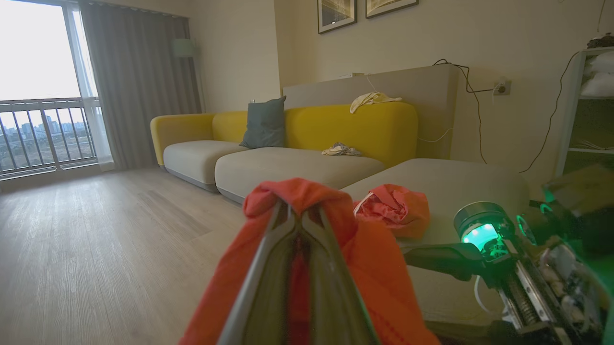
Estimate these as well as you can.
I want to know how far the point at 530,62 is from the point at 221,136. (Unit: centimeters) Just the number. 262.8
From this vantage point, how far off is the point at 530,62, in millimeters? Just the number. 1260
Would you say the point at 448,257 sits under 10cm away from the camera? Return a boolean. False
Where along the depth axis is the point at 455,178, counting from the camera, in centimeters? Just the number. 89.6
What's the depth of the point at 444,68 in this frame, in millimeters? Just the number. 1323
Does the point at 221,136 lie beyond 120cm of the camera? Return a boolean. True
